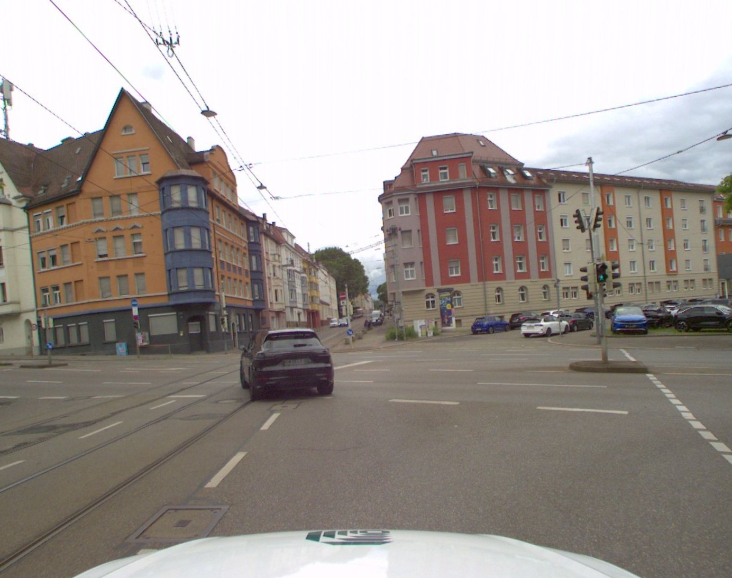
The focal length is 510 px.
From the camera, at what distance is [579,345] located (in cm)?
2656

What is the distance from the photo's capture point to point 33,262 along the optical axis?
45365 mm

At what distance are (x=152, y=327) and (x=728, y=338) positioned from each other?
128 feet

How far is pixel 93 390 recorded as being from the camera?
1737 centimetres

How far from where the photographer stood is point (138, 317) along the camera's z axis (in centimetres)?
3816

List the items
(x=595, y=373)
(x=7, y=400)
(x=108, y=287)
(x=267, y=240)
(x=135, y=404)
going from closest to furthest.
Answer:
1. (x=135, y=404)
2. (x=595, y=373)
3. (x=7, y=400)
4. (x=108, y=287)
5. (x=267, y=240)

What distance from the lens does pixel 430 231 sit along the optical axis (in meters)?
54.6

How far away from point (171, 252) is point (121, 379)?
2249cm

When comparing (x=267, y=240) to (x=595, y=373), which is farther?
(x=267, y=240)

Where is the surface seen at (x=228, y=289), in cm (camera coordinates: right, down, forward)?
(-1365, 13, 4986)

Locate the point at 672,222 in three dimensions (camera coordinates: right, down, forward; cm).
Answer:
(3962, -828, 7002)

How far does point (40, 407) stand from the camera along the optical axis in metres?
13.8

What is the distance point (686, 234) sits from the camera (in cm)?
7105

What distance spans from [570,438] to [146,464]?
18.7 ft

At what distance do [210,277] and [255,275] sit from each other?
16319 mm

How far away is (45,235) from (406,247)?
111ft

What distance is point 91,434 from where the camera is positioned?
28.5 ft

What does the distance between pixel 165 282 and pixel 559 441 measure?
4018 centimetres

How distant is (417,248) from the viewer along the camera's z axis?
54.0 metres

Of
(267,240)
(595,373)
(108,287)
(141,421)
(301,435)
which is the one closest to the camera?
(301,435)

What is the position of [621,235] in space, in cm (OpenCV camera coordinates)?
(3067, -620, 6454)

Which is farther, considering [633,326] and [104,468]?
[633,326]

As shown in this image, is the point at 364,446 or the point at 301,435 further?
the point at 301,435
